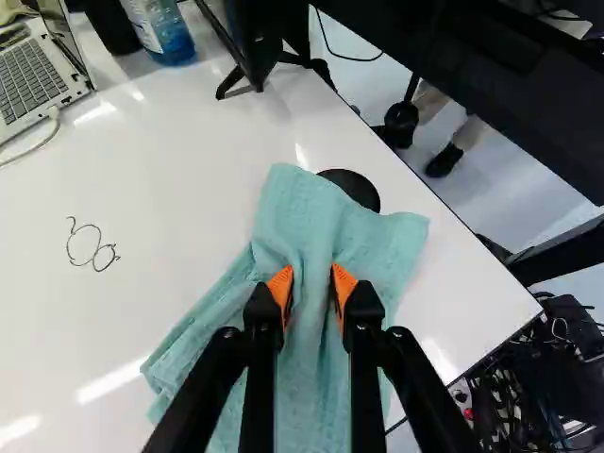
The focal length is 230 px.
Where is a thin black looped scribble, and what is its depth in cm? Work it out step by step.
Pixel: (93, 247)
Endpoints: (86, 264), (96, 227)
Size in pixels = √((96 - 86)² + (264 - 227)²) = 38 px
Real size ≈ 4.1 cm
Depth = focal length · real size / size in pixels = 230 · 4.1 / 38 = 24.8 cm
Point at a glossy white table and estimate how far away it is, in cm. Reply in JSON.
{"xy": [180, 198], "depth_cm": 25.4}
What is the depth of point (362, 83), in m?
1.55
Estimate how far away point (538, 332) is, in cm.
69.9
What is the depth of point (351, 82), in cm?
155.6
